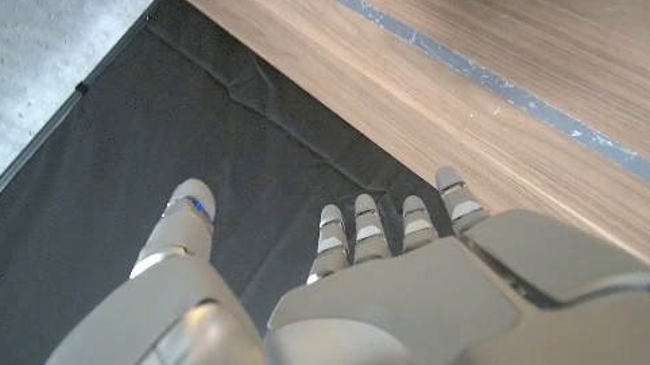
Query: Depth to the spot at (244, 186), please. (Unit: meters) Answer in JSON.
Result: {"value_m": 0.568}
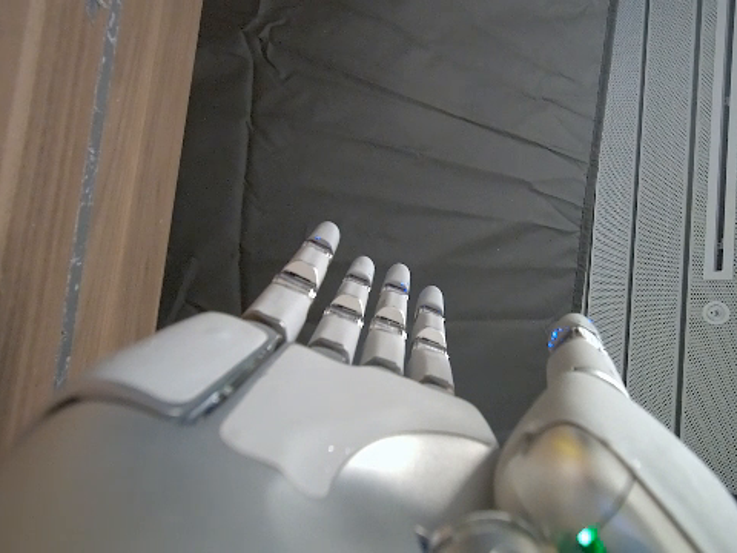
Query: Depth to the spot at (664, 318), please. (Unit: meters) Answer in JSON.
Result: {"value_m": 1.116}
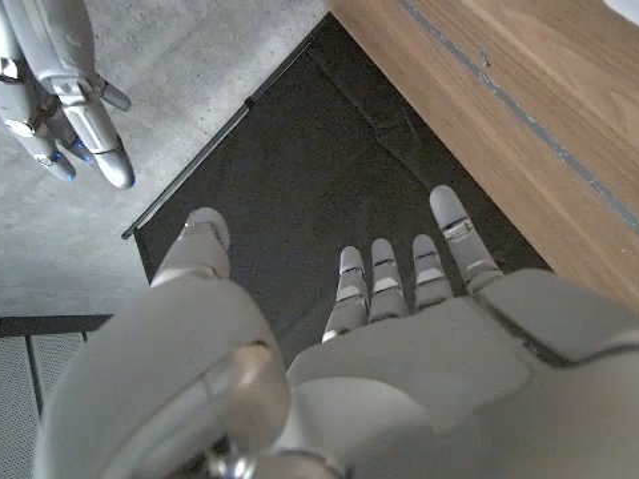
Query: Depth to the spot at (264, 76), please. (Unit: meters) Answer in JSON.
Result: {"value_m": 0.960}
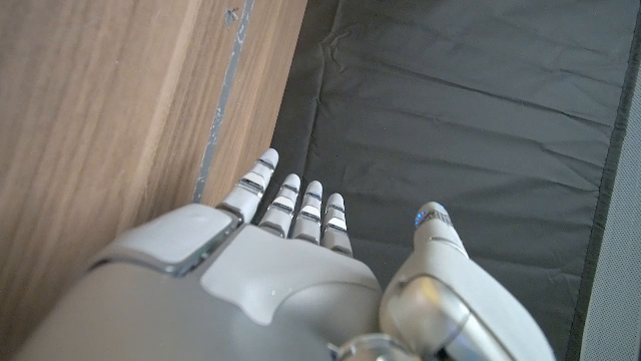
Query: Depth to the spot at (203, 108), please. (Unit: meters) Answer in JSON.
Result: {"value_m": 0.205}
